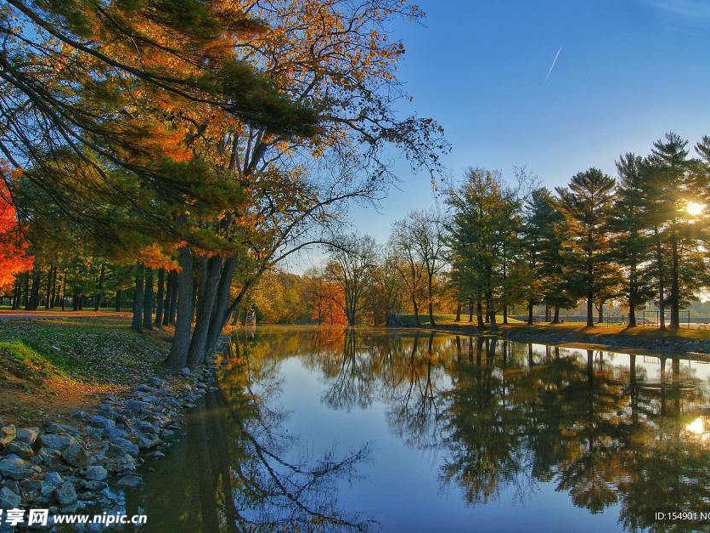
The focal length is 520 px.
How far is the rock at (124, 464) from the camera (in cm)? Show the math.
Edges: (108, 469), (137, 460)
Actual size: about 40.0 cm
Size in the image = sqrt((137 - 108)^2 + (469 - 460)^2) = 30 px
Depth = focal length * actual size / size in the image = 520 * 40.0 / 30 = 693.3 cm
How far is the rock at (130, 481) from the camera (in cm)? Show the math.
Edges: (116, 482), (142, 479)
Actual size: about 32.4 cm
Size in the image = sqrt((142 - 116)^2 + (482 - 479)^2) = 26 px
Depth = focal length * actual size / size in the image = 520 * 32.4 / 26 = 648.0 cm
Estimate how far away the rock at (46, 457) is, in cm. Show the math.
Edges: (33, 457), (61, 457)
Actual size: about 33.3 cm
Size in the image = 61 - 33 = 28 px
Depth = focal length * actual size / size in the image = 520 * 33.3 / 28 = 618.4 cm
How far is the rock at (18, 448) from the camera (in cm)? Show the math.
Edges: (5, 445), (33, 453)
Actual size: about 32.8 cm
Size in the image = sqrt((33 - 5)^2 + (453 - 445)^2) = 29 px
Depth = focal length * actual size / size in the image = 520 * 32.8 / 29 = 588.1 cm
